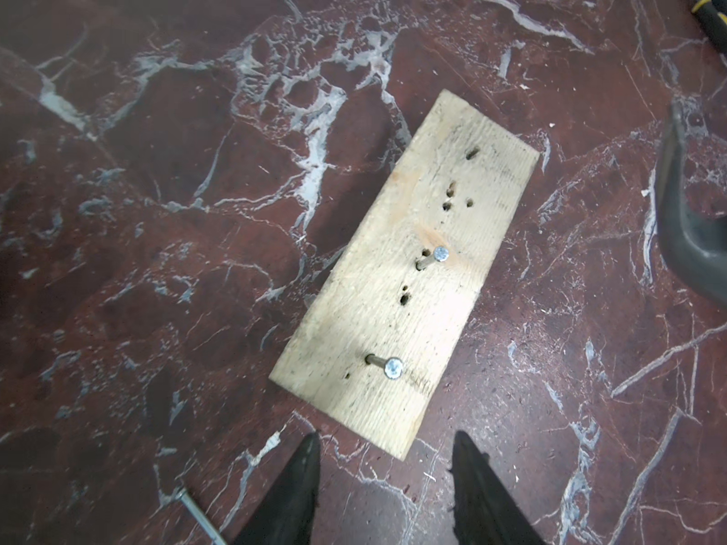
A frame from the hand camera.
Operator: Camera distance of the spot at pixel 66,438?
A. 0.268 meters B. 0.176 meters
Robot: B. 0.176 meters
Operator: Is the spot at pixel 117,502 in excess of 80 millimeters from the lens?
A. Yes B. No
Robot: A. Yes
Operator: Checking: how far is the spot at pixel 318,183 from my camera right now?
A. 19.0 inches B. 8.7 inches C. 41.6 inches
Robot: B. 8.7 inches
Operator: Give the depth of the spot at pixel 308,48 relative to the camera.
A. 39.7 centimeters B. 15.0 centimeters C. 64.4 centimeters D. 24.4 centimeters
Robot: D. 24.4 centimeters
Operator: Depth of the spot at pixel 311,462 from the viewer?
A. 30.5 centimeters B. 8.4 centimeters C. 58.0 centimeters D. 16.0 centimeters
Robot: B. 8.4 centimeters
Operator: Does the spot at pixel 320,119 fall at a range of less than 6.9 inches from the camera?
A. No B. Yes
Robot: A. No
